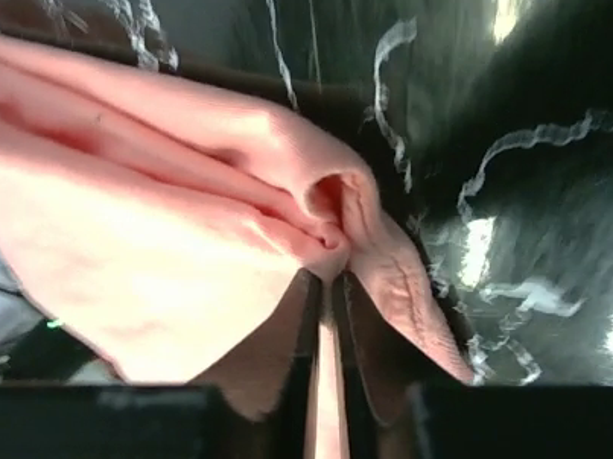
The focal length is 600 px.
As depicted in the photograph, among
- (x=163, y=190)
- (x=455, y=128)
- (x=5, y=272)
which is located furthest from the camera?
(x=5, y=272)

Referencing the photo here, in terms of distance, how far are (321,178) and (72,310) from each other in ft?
0.65

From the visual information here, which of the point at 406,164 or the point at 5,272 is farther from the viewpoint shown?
the point at 5,272

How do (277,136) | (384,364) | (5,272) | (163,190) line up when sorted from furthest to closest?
1. (5,272)
2. (163,190)
3. (277,136)
4. (384,364)

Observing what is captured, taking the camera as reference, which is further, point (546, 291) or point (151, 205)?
point (151, 205)

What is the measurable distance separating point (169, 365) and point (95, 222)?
9.3 centimetres

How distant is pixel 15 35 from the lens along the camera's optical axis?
20.9 centimetres

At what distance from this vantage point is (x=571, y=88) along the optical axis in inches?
3.48

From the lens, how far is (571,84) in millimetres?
88

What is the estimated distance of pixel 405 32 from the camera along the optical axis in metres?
0.10

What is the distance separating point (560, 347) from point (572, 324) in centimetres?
1.0

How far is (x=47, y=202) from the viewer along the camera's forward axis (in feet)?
0.67

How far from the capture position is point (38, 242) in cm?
24.1

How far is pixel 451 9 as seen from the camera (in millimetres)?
92

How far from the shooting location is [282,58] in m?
0.13

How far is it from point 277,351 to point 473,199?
2.07 inches

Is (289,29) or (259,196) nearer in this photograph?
(289,29)

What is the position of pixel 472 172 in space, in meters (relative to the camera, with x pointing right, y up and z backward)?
(0.032, 0.011, -0.114)

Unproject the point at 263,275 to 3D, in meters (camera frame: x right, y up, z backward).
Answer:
(-0.011, -0.012, -0.153)

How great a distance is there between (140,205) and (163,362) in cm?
11.8

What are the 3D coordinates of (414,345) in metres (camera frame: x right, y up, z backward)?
(0.017, -0.018, -0.095)

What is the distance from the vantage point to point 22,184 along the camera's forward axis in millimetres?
203

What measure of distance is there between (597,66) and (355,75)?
4.7 cm
